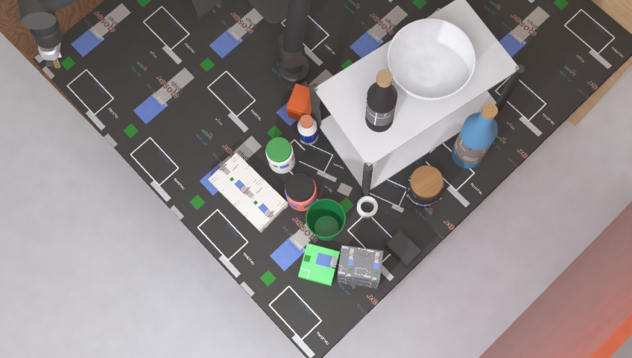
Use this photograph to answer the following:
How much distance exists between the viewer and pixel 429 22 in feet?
5.241

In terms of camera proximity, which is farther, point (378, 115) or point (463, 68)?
point (463, 68)

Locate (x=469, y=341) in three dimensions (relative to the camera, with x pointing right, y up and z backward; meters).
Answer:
(0.469, -0.499, -2.299)

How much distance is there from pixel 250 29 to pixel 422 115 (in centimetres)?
57.3

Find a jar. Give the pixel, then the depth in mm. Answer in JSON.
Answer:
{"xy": [425, 186], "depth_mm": 1701}

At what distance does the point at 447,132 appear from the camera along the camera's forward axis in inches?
72.23

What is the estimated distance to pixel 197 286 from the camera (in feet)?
7.795

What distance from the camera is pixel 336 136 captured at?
184.2cm

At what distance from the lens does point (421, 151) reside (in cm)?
182.4

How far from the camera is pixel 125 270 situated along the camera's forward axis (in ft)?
7.866

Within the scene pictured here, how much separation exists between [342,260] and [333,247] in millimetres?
151

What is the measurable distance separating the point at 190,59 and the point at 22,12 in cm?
63.6

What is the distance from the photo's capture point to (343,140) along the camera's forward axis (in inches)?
72.41

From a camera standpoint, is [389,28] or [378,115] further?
[389,28]

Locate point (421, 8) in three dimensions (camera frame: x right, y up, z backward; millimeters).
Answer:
(272, 439, -1933)

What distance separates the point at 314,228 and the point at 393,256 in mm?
198

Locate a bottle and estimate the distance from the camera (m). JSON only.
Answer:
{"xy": [475, 137], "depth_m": 1.623}

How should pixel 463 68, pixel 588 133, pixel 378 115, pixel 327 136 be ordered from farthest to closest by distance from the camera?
pixel 588 133 > pixel 327 136 > pixel 463 68 > pixel 378 115

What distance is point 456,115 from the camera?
72.66 inches
